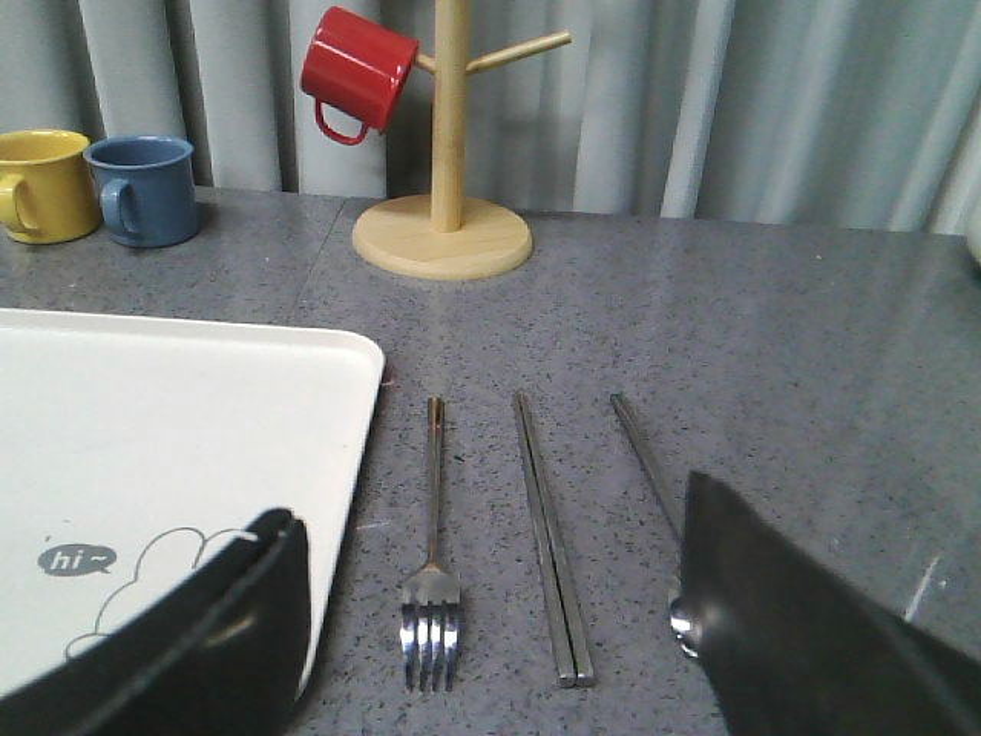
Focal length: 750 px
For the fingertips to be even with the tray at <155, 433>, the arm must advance 10.3 inches.
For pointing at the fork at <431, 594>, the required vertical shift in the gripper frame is down.
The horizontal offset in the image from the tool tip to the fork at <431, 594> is 1.1 inches left.
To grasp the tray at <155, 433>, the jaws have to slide left.
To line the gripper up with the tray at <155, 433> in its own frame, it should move 7.1 inches left and 4.4 inches down.
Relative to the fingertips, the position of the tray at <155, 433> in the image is higher.
